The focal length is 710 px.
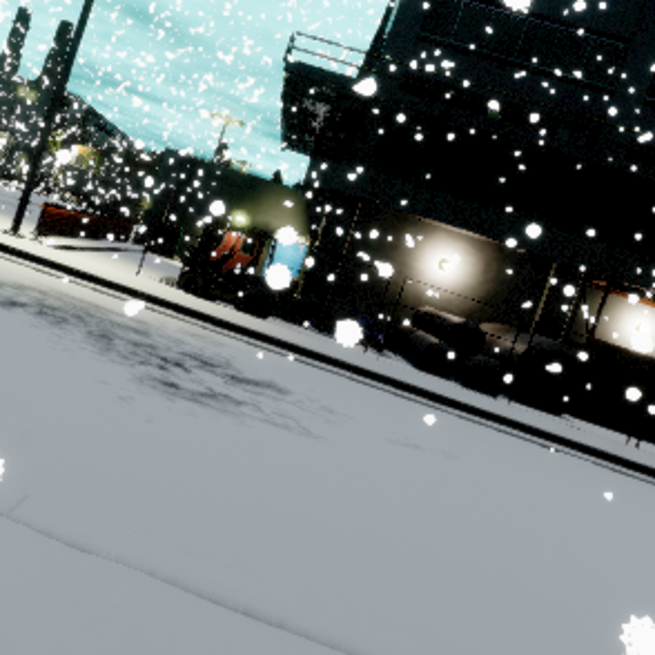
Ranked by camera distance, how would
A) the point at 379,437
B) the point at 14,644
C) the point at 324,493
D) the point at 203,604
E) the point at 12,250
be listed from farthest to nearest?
the point at 12,250
the point at 379,437
the point at 324,493
the point at 203,604
the point at 14,644

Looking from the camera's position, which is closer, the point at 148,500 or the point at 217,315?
the point at 148,500

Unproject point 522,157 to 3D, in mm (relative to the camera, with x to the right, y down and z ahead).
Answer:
(6642, -6110, 26219)

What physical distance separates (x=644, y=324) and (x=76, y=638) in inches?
1074

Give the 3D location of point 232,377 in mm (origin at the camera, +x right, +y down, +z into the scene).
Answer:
(-1435, 708, 10519)

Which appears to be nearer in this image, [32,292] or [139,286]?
[32,292]

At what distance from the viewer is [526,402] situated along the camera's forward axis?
2133cm

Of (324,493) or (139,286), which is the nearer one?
(324,493)

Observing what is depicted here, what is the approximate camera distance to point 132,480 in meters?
5.18

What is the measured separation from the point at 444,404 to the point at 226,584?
1219cm

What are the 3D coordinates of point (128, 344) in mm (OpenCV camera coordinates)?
(-2901, 235, 10049)

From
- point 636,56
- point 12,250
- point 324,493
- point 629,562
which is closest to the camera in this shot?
point 324,493

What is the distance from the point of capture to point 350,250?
26.4 metres

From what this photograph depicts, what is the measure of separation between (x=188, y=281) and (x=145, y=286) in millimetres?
2882

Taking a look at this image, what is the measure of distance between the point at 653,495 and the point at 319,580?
1085 cm

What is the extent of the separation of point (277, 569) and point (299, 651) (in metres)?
1.39

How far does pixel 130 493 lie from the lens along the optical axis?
4.95 m

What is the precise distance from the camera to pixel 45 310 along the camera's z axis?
1025 centimetres

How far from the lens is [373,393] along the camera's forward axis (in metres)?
14.1

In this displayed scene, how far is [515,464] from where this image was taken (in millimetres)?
12033

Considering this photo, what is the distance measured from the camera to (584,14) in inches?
1028

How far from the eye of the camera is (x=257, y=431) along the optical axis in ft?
26.3

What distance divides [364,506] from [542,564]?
1.70 m
